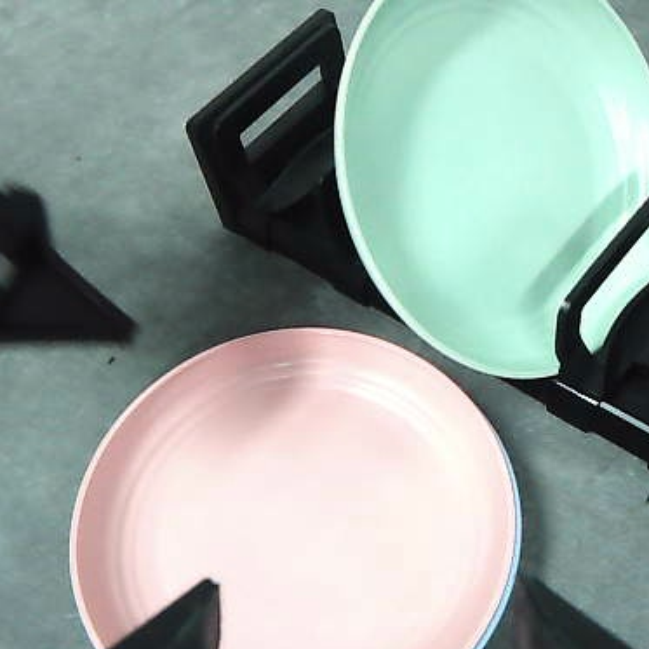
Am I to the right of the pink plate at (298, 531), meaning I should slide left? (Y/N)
Y

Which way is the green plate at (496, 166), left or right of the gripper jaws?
Right

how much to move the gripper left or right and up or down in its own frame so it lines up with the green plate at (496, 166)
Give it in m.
Right: 0.067 meters / up: 0.046 meters

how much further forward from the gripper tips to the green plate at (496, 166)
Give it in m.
0.304 meters

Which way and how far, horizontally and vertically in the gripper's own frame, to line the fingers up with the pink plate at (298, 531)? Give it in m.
Left: 0.031 meters / down: 0.119 meters

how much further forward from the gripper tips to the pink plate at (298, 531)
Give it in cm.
23.1 centimeters

